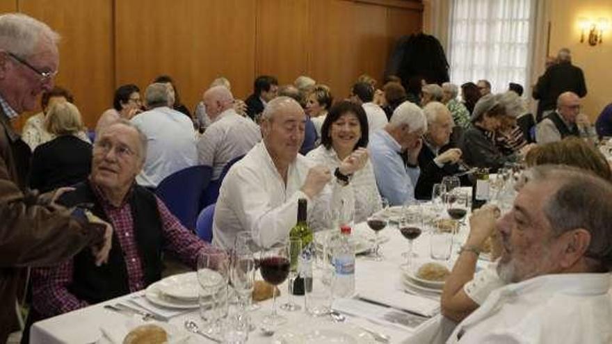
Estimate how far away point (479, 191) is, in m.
3.65
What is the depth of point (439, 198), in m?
3.77
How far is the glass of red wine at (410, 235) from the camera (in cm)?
275.4
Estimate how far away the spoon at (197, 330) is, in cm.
198.8
